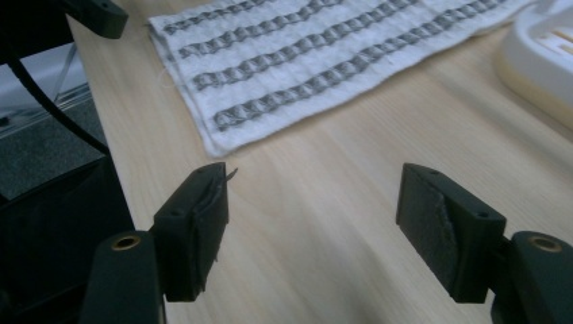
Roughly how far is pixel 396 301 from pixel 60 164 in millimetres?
1135

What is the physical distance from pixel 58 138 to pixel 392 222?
120.2cm

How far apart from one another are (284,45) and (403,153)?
0.363 ft

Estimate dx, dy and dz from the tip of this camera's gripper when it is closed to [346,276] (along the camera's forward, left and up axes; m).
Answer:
(0.009, -0.016, -0.041)

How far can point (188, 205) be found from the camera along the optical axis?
7.0 cm

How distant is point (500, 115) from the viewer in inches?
6.22

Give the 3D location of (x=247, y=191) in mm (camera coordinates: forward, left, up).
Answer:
(146, 19, -15)

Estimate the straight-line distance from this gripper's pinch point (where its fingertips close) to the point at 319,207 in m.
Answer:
0.031

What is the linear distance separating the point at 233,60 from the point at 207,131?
61 millimetres

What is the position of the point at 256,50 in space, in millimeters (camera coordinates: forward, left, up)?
(201, 21, 76)

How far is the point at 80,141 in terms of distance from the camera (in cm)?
98.6

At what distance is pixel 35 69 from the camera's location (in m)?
1.124

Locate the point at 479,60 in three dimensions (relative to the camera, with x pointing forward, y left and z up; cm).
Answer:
(18.1, -12.0, 6.3)

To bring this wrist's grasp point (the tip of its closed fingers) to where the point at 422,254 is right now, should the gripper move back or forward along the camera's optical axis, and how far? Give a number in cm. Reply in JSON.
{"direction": "back", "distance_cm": 2.6}

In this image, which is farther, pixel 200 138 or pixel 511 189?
pixel 200 138

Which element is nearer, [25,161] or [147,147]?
[147,147]

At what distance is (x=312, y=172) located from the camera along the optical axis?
14.8cm

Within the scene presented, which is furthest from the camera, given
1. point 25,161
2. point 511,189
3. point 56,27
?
point 56,27

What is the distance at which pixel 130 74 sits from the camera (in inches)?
7.86

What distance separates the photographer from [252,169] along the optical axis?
15.2cm

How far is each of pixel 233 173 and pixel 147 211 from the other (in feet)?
0.149

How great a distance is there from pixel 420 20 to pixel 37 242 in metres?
0.358

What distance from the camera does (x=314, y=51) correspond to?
0.197 meters

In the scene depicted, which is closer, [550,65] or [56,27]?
[550,65]

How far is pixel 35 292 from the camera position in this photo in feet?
0.773

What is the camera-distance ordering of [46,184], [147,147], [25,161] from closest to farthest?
1. [147,147]
2. [46,184]
3. [25,161]

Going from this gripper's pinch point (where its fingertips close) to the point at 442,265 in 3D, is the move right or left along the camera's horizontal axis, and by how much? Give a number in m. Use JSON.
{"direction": "right", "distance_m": 0.032}
